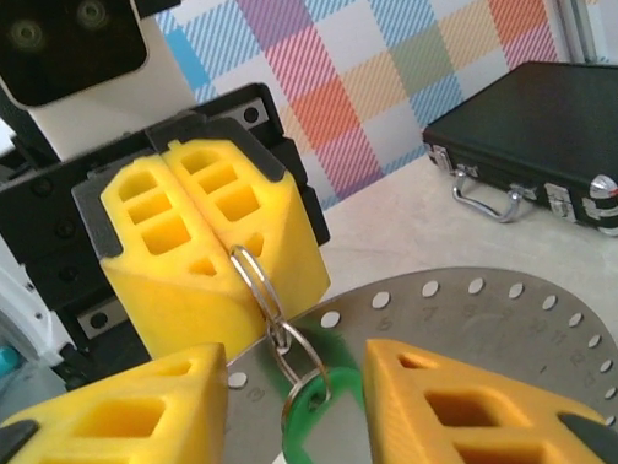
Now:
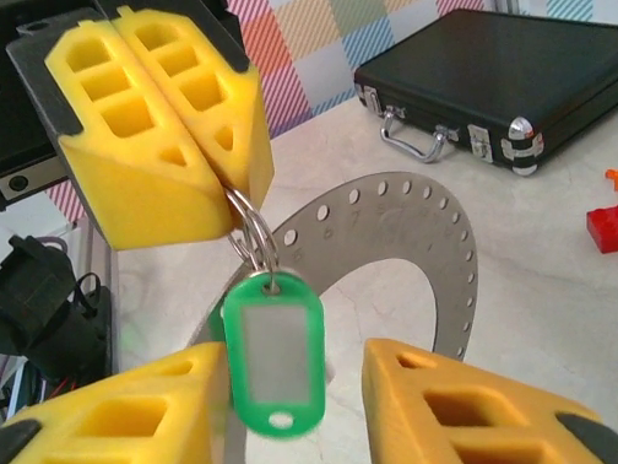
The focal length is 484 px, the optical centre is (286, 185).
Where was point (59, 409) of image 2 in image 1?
on the gripper
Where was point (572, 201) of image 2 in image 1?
out of view
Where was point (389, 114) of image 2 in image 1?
[461, 173]
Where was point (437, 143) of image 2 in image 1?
[512, 202]
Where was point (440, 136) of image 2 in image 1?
[516, 196]
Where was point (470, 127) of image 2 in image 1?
[547, 185]
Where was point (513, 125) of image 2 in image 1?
[594, 184]
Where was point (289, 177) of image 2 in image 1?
[361, 239]
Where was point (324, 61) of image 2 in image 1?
[392, 121]
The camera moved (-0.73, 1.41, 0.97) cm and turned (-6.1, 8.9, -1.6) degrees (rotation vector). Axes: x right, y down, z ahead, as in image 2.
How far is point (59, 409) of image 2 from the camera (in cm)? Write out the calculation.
In image 1: it moves with the camera, so can't triangulate
Depth by eye ~ 6.7 cm
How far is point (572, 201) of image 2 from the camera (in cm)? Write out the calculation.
In image 1: out of view, so can't triangulate
Depth by eye ~ 43.6 cm
